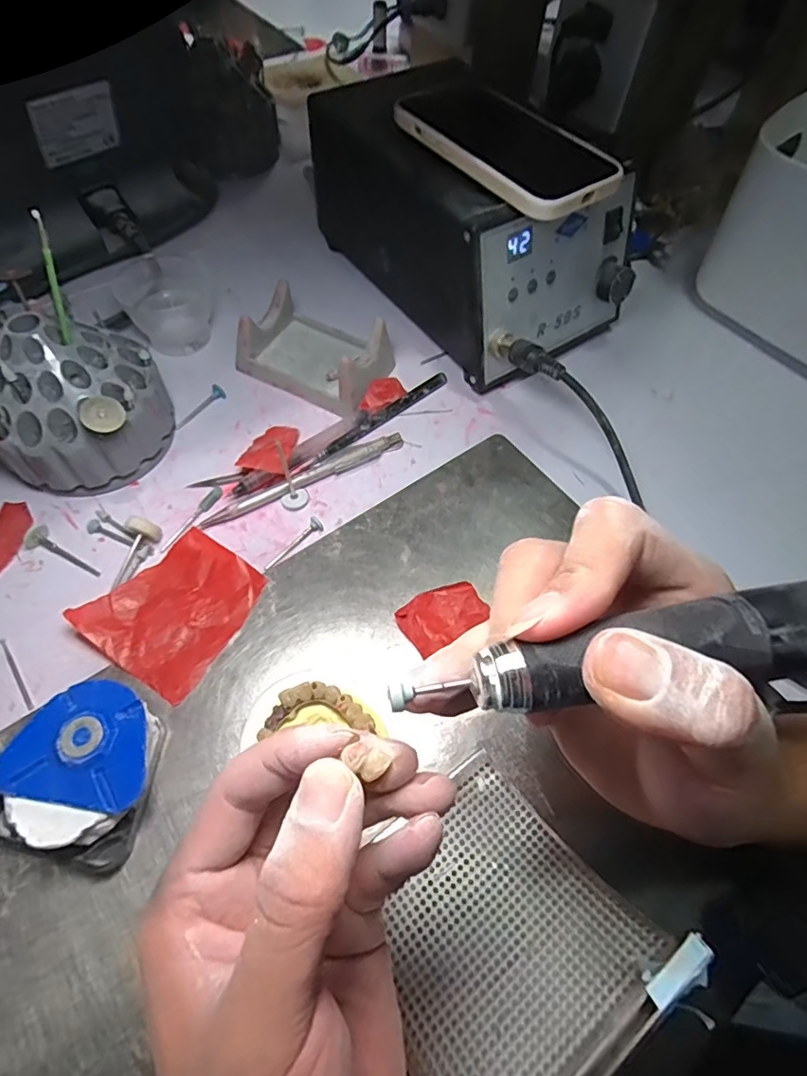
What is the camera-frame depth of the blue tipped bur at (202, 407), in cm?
38.0
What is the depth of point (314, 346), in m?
0.368
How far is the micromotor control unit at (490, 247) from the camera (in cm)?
40.8
